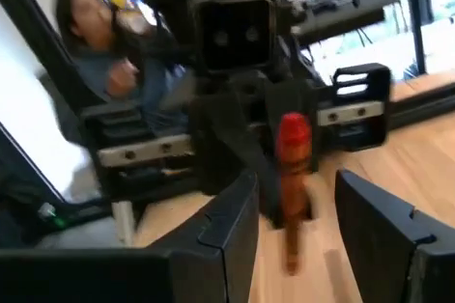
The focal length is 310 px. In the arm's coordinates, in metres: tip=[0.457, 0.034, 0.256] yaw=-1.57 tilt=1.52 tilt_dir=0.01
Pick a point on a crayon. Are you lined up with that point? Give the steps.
Crayon: at (293, 164)
Where the gripper would land if lowered straight down: (302, 182)
Error right in the image ≈ 0.000 m
Error up in the image ≈ -0.005 m, after correcting for the viewing angle (in raw pixels, the point is above the landing spot)
Image right, in the arm's axes = (cos(yaw), sin(yaw)) = (cos(-1.57), sin(-1.57)) = (0.001, -1.000)
Image up, in the arm's axes = (-sin(yaw), cos(yaw)) = (1.000, 0.001)
Move = error right * image right + error up * image up = 0.000 * (0.001, -1.000) + (-0.005) * (1.000, 0.001) = (-0.005, 0.000) m
Goal = tip + move = (0.457, 0.034) + (-0.005, 0.000) = (0.452, 0.034) m
Distance to move = sqrt((-0.005)^2 + 0.000^2) = 0.005 m
Lined up (within 0.02 m)? 0.005 < 0.02, so yes
